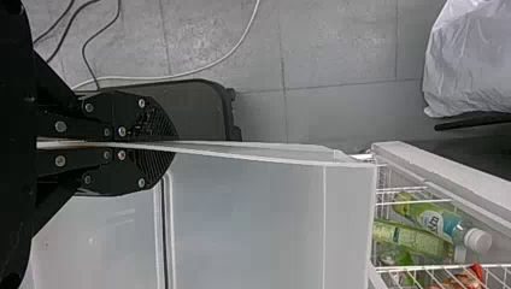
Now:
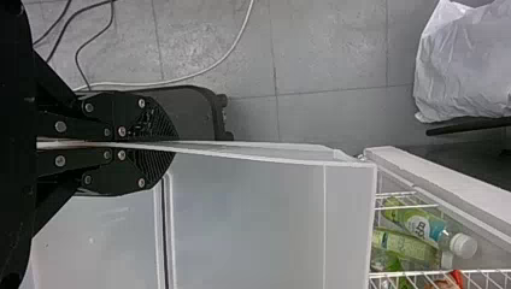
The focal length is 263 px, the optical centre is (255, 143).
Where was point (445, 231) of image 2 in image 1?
[459, 226]
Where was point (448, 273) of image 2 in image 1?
[468, 267]
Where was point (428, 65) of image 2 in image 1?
[439, 60]
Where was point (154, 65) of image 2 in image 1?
[161, 59]
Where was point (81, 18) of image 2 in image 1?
[88, 11]
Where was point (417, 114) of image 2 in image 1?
[426, 109]
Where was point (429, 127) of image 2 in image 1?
[438, 122]
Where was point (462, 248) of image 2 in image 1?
[476, 243]
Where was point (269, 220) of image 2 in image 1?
[299, 213]
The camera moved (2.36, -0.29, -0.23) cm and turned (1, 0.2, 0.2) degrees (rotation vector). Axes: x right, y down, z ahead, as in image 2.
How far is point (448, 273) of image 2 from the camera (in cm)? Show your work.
Match in image 1: (468, 267)
Lens distortion: small
With the camera's turn undone = (468, 267) rotated by (-1, -0.2, -0.2) degrees = (469, 272)
Disparity in x = 469 - 448 = 21 px
Pixels from centre = 469 - 255 = 214 px
Depth = (focal length · move right - pixels from centre · move ahead) / disparity = (263 · 2.36 - 214 · (-0.23)) / 21 = (620.68 - (-49.22)) / 21 = 669.9 / 21 = 31.9 cm
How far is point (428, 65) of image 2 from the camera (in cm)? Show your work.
Match in image 1: (439, 60)
Lens distortion: small
With the camera's turn undone = (439, 60) rotated by (-1, -0.2, -0.2) degrees = (436, 65)
Disparity in x = 436 - 428 = 8 px, too small to triangulate
Estimated depth ≈ 82.6 cm
